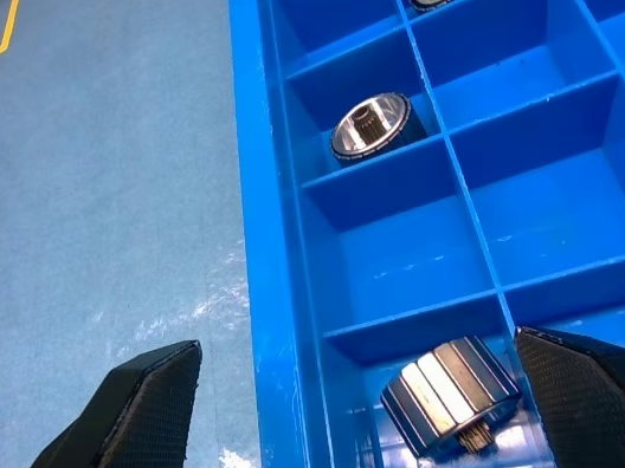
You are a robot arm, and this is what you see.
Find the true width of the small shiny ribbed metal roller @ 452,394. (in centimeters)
3.2

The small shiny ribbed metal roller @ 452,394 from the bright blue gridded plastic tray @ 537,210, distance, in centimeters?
7.6

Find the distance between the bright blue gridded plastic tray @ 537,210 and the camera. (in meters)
0.159

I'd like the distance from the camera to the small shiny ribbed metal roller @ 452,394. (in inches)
4.8

